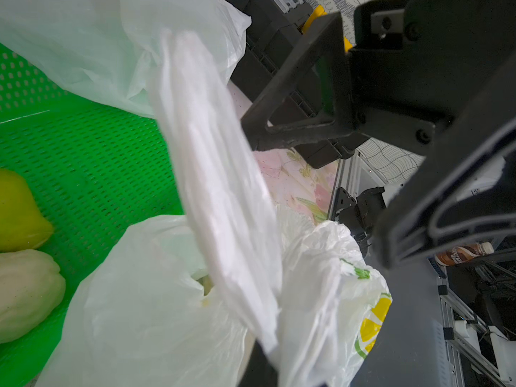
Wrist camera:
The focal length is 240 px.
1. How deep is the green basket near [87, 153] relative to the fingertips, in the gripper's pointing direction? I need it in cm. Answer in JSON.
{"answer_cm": 23.3}
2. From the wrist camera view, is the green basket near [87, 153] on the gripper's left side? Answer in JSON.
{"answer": true}
